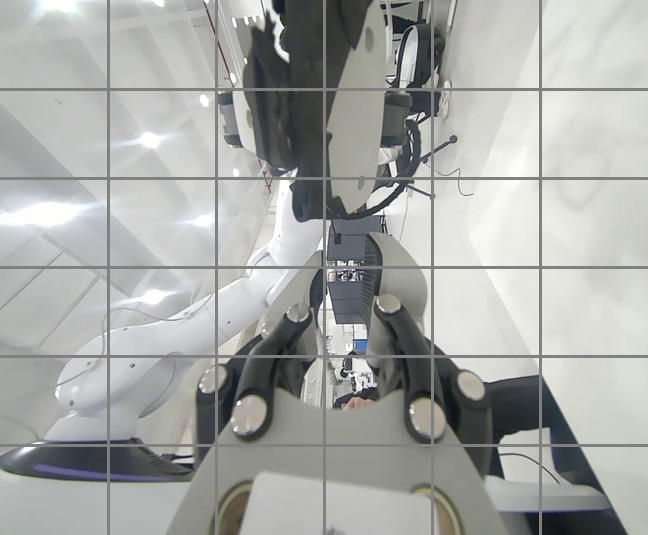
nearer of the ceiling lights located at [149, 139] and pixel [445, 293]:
pixel [445, 293]
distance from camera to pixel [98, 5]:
3.0 metres
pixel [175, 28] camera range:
3.9 metres
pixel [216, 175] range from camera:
4.9 metres
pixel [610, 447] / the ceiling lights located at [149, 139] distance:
5.1 metres
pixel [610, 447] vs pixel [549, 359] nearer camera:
pixel [610, 447]
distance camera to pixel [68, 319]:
3.5 metres
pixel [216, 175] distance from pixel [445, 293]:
4.9 metres
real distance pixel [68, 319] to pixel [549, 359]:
5.0 metres
